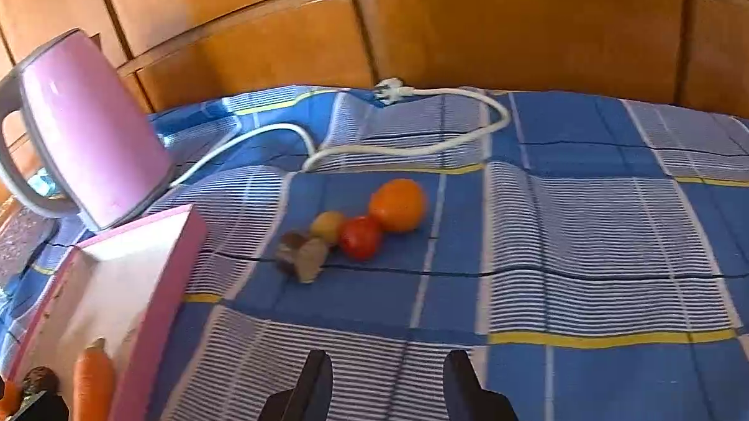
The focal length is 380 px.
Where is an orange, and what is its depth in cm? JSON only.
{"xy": [397, 205], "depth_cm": 26.0}
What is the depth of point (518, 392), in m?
0.176
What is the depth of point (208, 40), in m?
0.420
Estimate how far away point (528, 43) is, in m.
0.363
